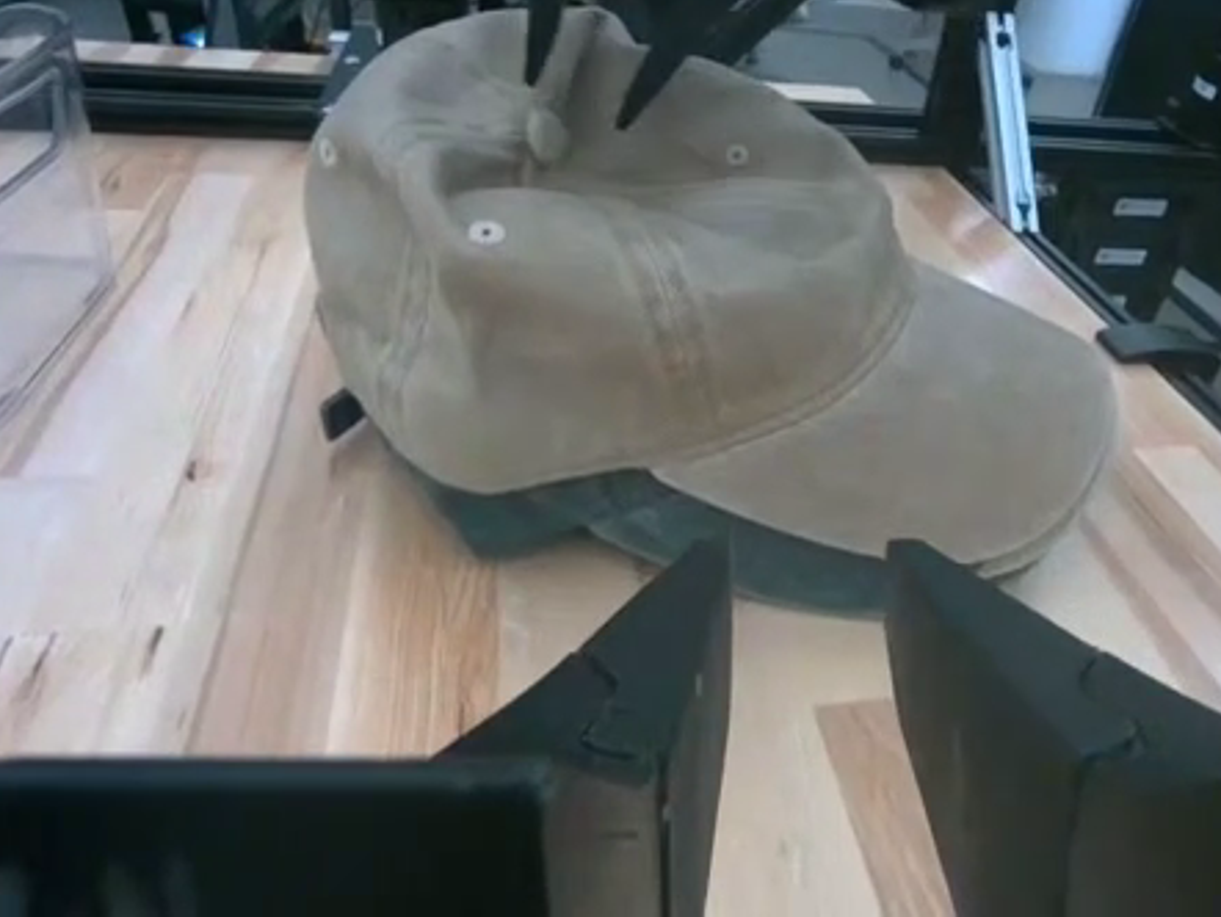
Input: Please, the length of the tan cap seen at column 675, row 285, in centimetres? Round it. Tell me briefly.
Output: around 26 centimeters
